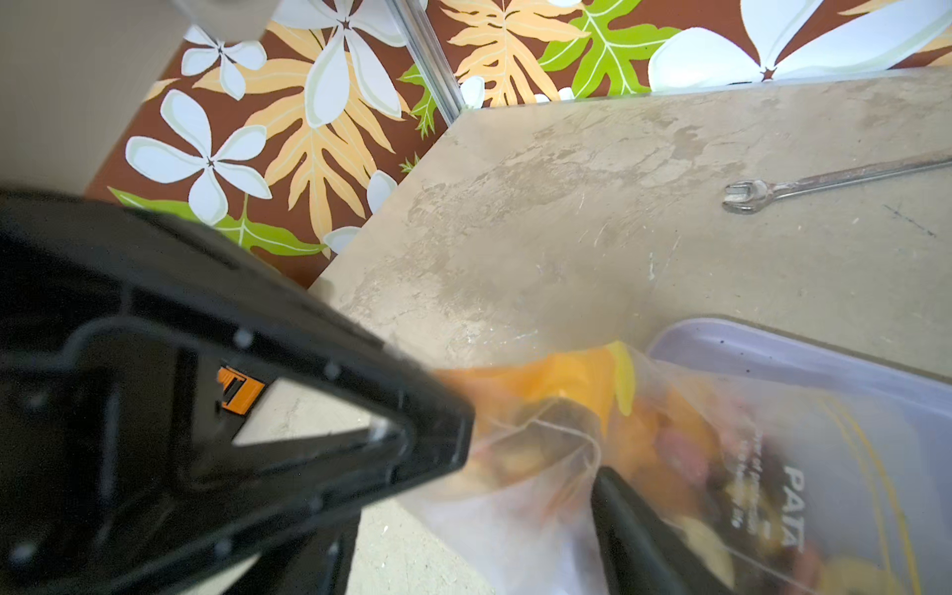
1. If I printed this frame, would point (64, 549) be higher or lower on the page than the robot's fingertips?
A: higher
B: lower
B
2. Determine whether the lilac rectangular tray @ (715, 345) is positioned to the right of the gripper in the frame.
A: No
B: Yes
B
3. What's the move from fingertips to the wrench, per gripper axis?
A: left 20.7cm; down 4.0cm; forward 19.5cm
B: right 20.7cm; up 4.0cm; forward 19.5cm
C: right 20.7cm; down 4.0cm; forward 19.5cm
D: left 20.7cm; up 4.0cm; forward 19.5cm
B
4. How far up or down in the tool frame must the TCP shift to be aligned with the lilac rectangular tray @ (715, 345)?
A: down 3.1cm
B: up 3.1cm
A
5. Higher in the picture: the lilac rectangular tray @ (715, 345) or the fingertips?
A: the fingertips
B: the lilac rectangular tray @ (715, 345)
B
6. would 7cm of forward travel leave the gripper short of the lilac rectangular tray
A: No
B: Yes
B
